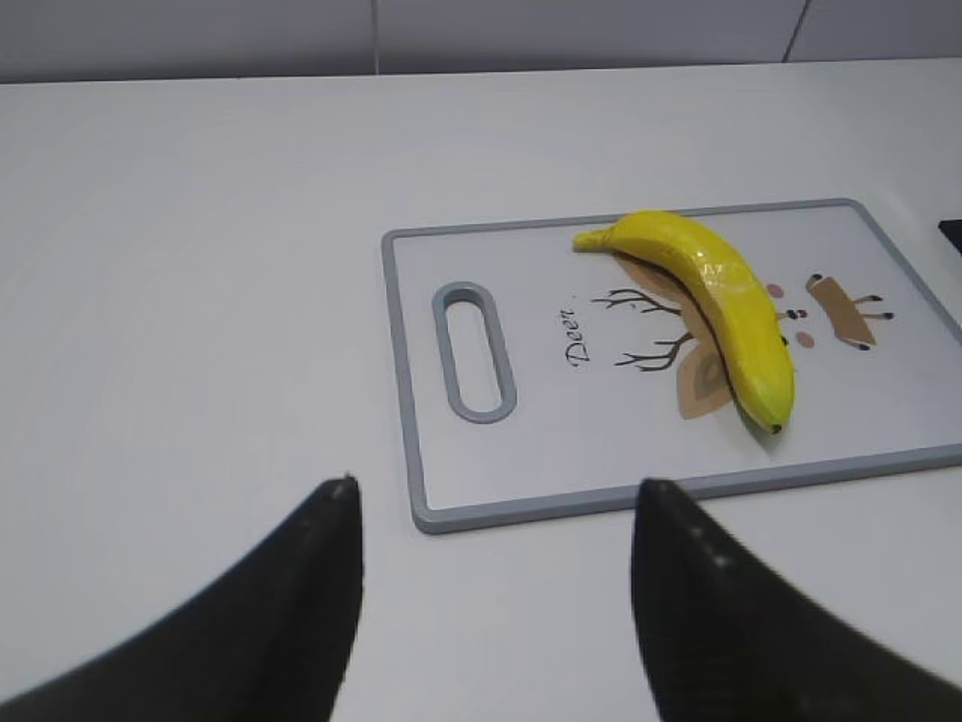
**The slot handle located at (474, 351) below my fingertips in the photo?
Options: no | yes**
no

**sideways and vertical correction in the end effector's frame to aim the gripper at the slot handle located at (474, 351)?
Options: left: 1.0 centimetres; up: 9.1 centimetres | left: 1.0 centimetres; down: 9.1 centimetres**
left: 1.0 centimetres; down: 9.1 centimetres

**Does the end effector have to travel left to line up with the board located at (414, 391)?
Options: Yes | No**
Yes

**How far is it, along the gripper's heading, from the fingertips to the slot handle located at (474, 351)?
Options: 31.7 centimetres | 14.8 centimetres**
31.7 centimetres

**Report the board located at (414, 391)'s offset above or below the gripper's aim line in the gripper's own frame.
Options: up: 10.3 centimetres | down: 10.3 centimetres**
down: 10.3 centimetres

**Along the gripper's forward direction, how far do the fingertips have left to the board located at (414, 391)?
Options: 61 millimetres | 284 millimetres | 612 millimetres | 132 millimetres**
284 millimetres

